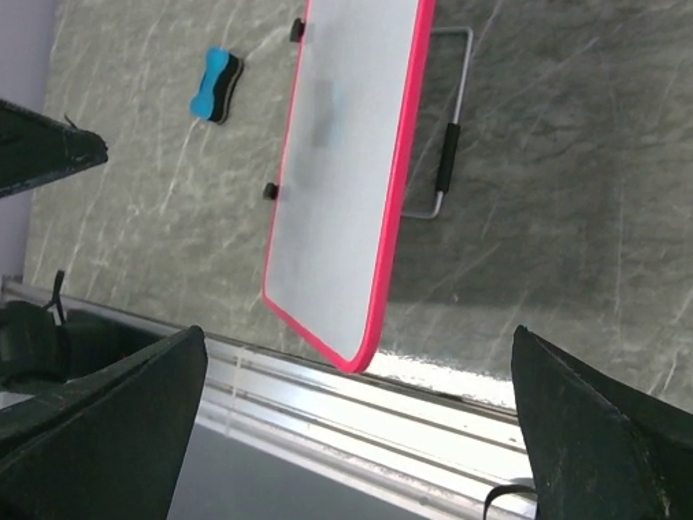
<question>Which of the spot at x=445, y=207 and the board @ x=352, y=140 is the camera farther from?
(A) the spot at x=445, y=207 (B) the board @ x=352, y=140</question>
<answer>(A)</answer>
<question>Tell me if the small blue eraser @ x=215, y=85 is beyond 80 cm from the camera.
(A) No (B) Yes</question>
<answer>(A)</answer>
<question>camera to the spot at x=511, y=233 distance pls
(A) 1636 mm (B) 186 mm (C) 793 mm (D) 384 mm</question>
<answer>(D)</answer>
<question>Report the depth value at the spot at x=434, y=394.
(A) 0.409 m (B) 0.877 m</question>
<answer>(A)</answer>
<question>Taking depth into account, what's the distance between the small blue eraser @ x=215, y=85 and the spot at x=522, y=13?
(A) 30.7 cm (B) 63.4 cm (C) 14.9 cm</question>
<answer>(A)</answer>
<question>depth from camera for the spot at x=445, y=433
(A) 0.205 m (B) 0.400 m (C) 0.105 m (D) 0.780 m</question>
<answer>(B)</answer>
